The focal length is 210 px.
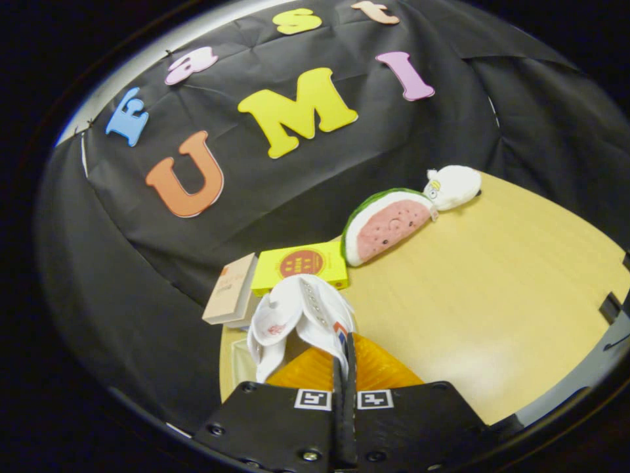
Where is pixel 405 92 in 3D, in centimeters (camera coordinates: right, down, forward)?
(31.1, -64.4, 56.9)

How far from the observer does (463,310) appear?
0.318 metres

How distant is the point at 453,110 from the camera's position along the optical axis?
0.603 meters

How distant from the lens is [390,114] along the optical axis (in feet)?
2.041

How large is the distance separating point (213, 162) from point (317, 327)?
0.741 metres

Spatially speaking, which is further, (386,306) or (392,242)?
(392,242)

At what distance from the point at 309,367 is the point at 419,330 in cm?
35.1

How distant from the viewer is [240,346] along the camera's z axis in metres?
0.347

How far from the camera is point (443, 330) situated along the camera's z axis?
1.026 ft

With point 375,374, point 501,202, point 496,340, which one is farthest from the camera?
point 501,202

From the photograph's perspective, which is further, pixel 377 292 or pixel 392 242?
pixel 392 242

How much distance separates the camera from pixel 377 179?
75.2 cm

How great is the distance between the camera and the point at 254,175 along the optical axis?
0.695m

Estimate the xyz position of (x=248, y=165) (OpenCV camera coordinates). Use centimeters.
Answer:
(-24.1, -28.1, 67.5)

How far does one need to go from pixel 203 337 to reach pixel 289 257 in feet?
2.362

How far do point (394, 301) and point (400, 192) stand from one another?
32.7 cm

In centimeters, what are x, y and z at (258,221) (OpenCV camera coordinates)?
(-21.6, -6.3, 77.7)

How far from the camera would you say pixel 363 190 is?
2.509 ft

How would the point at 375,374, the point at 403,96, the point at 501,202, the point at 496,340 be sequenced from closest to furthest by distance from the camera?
the point at 375,374 < the point at 496,340 < the point at 501,202 < the point at 403,96

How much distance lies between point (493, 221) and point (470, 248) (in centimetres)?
14.1

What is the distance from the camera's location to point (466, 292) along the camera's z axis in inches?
13.61

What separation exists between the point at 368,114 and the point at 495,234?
61.9 cm
